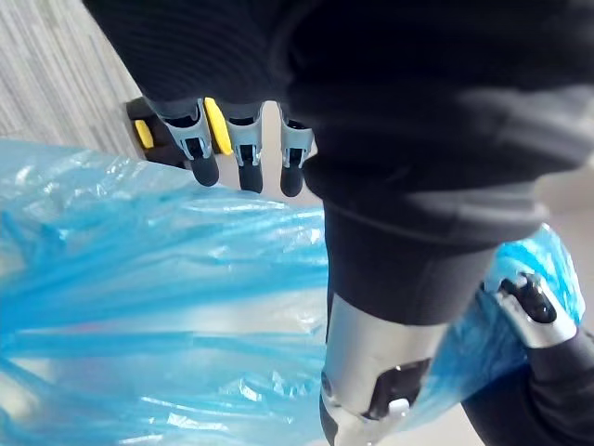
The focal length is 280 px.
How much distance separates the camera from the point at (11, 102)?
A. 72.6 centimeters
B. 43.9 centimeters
A
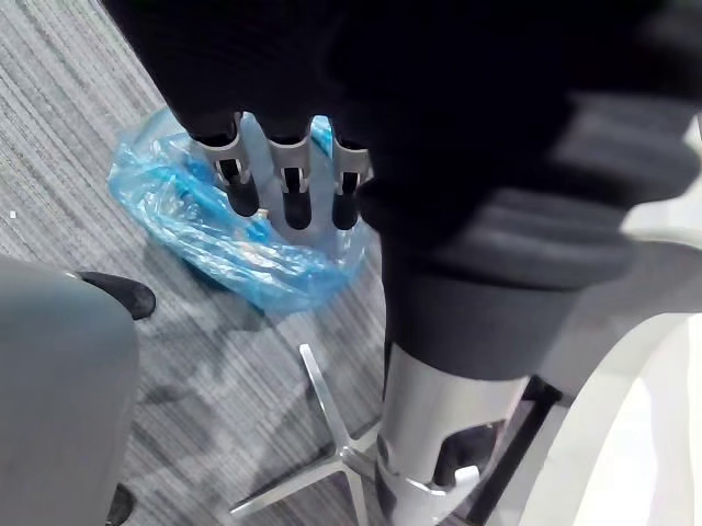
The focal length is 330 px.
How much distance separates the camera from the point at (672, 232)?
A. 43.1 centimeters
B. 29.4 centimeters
A
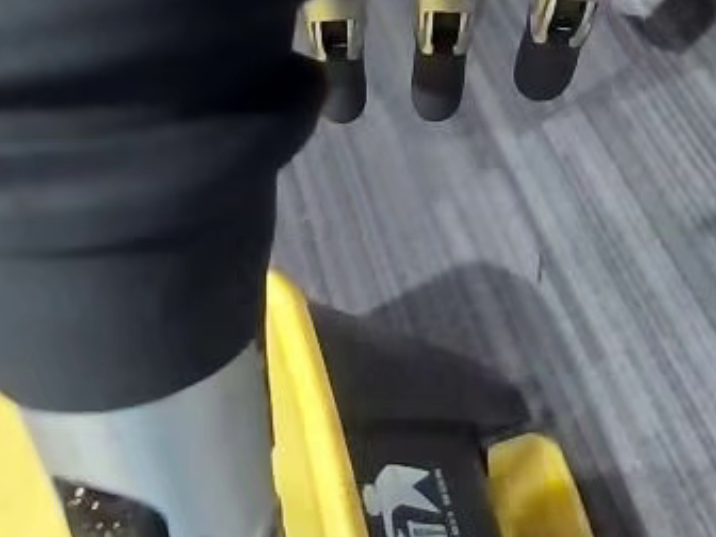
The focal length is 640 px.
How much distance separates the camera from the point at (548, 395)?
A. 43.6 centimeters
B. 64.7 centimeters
B
